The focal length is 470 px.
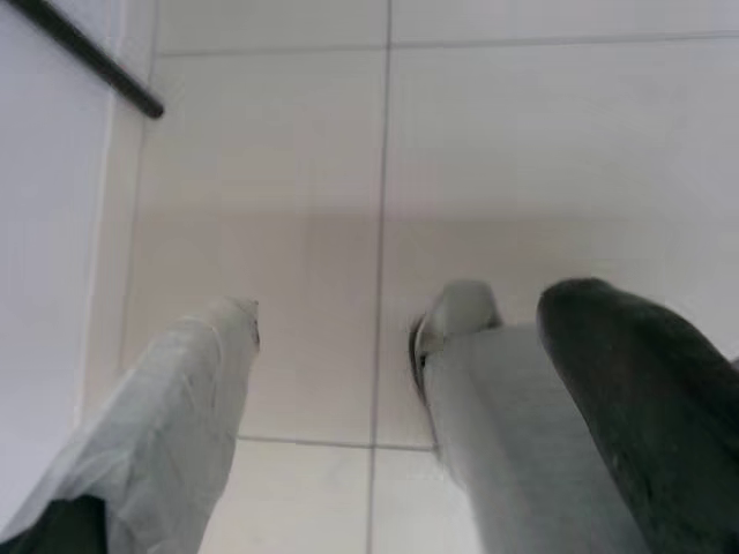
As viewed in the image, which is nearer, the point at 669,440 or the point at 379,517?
the point at 669,440

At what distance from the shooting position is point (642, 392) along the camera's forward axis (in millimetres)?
71

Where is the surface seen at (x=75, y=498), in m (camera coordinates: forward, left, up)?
(0.062, 0.040, -0.030)

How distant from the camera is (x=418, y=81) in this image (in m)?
0.65

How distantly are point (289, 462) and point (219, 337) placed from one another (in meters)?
0.57

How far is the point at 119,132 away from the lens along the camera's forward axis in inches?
25.09

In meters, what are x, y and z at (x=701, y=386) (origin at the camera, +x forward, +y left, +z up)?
(0.062, -0.043, -0.015)

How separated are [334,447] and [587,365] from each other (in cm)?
55.2

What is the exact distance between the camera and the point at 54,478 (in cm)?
6.5

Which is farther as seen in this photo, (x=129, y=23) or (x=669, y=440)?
(x=129, y=23)

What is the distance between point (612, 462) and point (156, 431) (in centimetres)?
7.3

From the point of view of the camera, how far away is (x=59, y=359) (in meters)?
0.57

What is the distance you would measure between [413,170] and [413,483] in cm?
39.8

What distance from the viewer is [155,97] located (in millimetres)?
674

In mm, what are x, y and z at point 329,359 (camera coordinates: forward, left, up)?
(606, 62, -110)

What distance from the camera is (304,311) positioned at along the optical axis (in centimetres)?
61.9

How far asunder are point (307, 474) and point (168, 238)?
0.36m

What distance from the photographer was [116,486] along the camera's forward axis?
65 mm

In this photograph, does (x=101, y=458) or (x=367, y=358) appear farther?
(x=367, y=358)

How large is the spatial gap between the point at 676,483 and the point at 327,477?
22.77 inches

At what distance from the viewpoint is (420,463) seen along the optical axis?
57.8 centimetres
